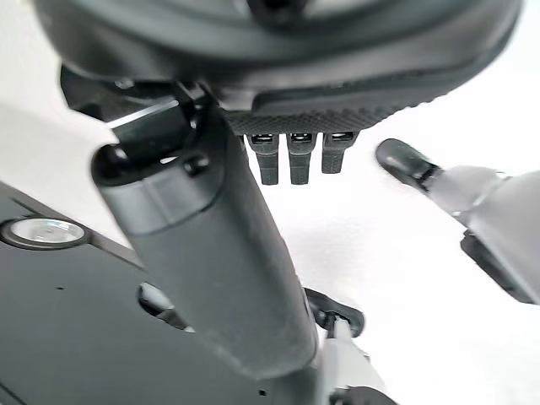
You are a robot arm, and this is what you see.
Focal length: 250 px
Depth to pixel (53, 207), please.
About 29.5 in

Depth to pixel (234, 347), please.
About 2.6 in

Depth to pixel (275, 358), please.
About 2.7 in

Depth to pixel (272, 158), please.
About 6.8 in

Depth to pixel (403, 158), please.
About 19.3 in

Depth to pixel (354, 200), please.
About 21.8 in

